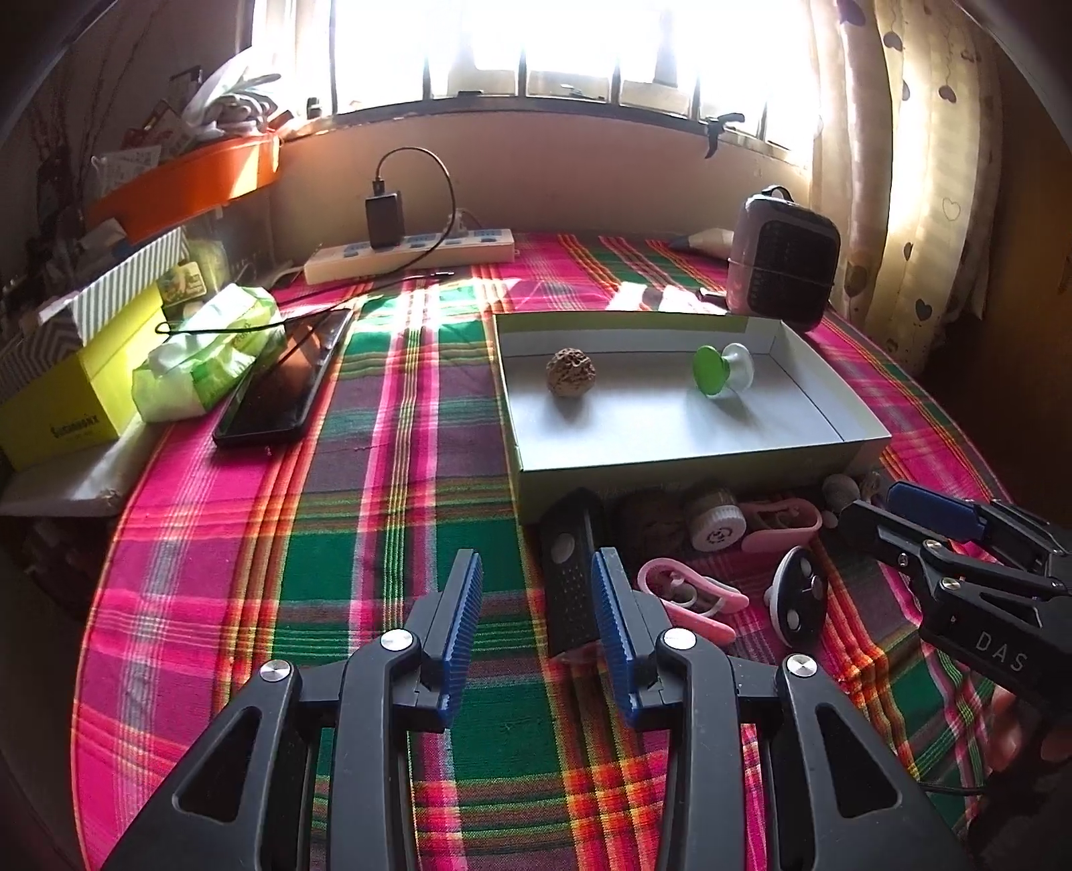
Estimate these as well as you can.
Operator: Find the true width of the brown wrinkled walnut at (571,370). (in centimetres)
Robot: Roughly 2.9 cm
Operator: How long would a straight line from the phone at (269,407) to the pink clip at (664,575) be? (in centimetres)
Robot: Roughly 25.4 cm
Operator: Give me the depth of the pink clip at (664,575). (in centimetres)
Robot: Roughly 15.6 cm
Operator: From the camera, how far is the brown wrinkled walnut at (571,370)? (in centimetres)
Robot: Roughly 23.6 cm
